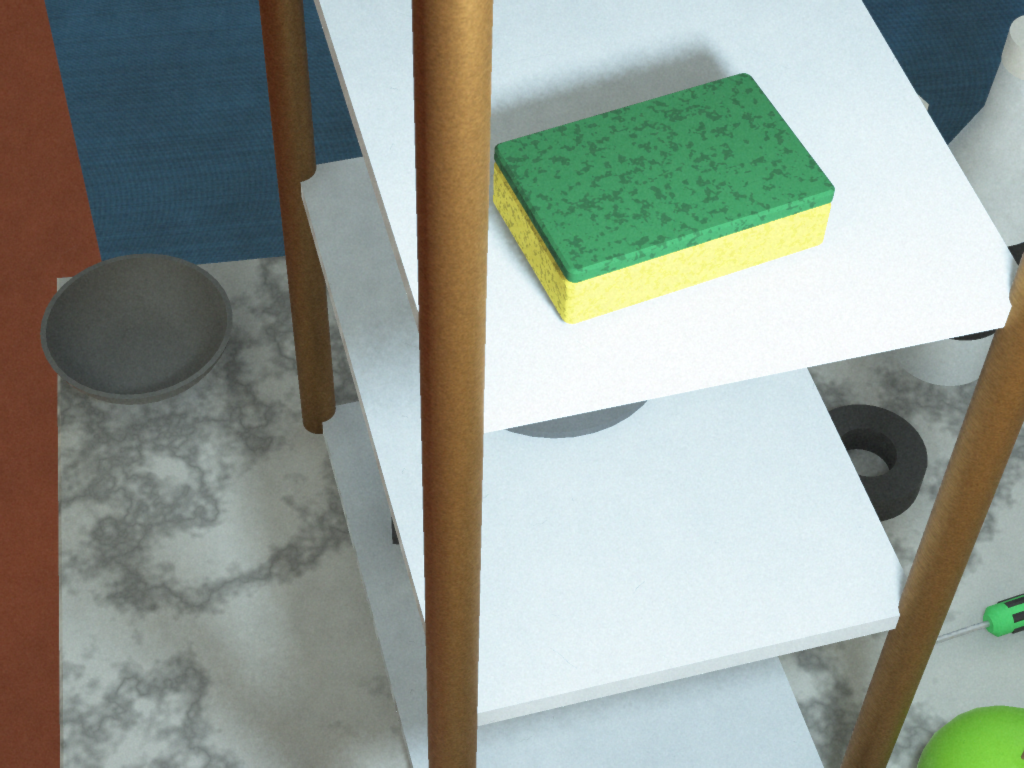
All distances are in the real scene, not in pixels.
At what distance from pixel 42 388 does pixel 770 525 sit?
1280 millimetres

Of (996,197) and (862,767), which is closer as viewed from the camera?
(862,767)

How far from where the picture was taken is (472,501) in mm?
568

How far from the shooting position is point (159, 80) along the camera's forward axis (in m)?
1.33

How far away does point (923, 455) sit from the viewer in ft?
3.25

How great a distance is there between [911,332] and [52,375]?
1449 millimetres

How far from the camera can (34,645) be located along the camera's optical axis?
1703 mm

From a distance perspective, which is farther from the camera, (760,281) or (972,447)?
(972,447)

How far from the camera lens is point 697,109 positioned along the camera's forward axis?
1.946 feet

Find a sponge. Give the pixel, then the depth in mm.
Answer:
(660, 196), 569 mm

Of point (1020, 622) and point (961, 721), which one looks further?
point (1020, 622)

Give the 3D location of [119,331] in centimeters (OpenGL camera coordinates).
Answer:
(-22.1, 3.0, -104.9)

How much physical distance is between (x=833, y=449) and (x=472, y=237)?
33.8 centimetres

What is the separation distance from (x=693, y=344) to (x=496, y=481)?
0.21m

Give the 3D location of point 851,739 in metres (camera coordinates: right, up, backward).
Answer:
(0.148, -0.155, -0.810)

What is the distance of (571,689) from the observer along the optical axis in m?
0.70

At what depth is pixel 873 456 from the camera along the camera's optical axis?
1013 millimetres

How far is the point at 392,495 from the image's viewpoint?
752 millimetres
